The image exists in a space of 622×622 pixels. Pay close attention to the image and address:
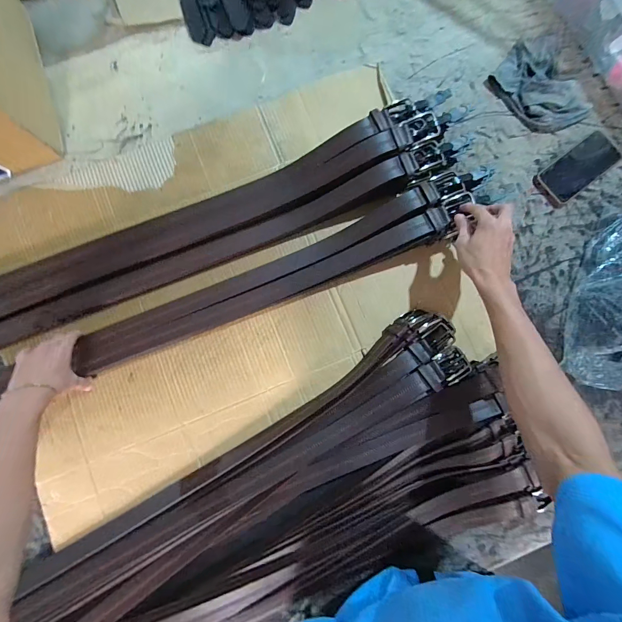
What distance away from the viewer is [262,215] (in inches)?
23.73

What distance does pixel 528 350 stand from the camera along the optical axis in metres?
0.396

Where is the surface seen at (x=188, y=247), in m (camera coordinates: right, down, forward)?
(-0.225, -0.117, 0.589)

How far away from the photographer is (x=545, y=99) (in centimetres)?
63.4

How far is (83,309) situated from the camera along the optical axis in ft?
1.869

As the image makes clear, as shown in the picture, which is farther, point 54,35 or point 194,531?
point 54,35

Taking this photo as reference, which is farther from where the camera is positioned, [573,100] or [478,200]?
[573,100]

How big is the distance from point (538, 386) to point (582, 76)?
71.3cm

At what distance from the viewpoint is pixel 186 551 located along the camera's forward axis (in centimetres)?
52.7

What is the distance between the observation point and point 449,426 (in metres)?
0.549

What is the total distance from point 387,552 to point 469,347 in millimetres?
389

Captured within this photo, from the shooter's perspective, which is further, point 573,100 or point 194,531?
point 573,100

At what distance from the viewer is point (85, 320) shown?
57.6 cm

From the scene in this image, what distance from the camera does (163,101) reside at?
64.4cm

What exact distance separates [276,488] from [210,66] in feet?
2.702

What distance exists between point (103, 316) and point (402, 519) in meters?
0.638

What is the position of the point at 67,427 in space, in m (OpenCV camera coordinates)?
(-0.423, 0.202, 0.554)

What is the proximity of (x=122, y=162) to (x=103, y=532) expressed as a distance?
669 mm

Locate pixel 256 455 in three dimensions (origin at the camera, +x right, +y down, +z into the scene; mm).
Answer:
(-94, 250, 556)

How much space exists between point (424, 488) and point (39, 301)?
29.68 inches

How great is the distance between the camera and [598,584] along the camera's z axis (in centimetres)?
22.9
